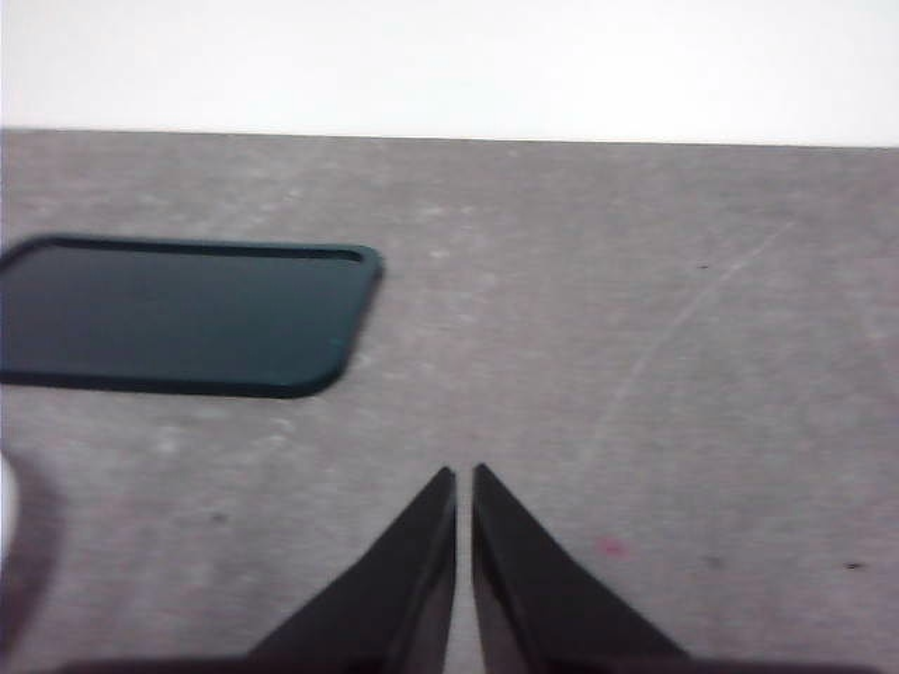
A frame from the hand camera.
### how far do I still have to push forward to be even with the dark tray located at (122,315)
259 mm

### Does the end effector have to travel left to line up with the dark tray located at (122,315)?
yes

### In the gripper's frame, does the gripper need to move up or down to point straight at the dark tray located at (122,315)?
down

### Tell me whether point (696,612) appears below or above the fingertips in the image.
below

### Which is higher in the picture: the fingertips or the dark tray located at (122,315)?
the dark tray located at (122,315)

